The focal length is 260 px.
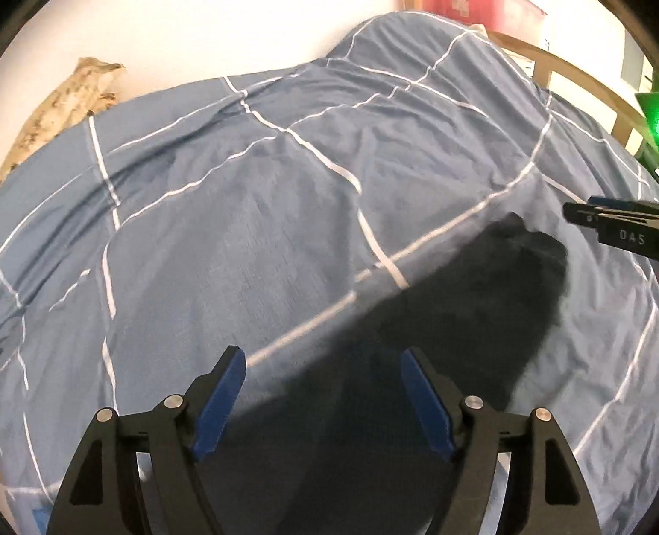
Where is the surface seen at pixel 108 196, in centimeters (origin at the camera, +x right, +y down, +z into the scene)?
(-40.5, -13.9, 34.4)

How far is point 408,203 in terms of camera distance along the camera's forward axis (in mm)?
273

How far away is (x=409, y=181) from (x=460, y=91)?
323mm

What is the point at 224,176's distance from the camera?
32.9 cm

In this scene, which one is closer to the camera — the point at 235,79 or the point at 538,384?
the point at 538,384

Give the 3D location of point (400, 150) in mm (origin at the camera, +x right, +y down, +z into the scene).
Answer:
(94, -156, 316)

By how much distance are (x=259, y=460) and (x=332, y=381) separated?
0.279 feet

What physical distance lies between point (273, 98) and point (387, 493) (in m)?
0.661

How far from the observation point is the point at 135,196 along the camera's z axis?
34.5cm

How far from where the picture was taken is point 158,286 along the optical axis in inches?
9.24

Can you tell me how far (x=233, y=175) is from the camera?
318mm

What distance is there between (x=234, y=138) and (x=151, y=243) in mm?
237

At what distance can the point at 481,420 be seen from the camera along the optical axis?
6.0cm

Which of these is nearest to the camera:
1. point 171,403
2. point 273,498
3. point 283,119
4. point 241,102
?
point 171,403

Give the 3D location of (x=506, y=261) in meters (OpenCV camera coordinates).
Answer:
(0.172, -0.008, 0.214)

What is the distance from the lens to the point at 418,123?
1.139 feet

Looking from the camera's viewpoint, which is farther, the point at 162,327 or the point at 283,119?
the point at 283,119

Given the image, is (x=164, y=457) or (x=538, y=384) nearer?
(x=164, y=457)

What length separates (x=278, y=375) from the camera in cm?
19.6

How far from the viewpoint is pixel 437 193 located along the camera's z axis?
11.00 inches

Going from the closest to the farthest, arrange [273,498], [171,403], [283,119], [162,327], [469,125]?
[171,403], [273,498], [162,327], [469,125], [283,119]

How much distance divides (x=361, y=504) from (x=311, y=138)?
40.8 centimetres

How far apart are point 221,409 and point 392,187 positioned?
0.901 feet
